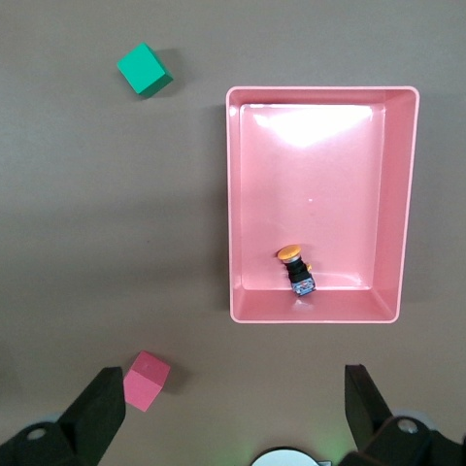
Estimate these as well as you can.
Q1. For a two-finger grasp, how wide is the green cube near (144, 70)? [millimeters] Answer in JSON.
A1. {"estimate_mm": 52}

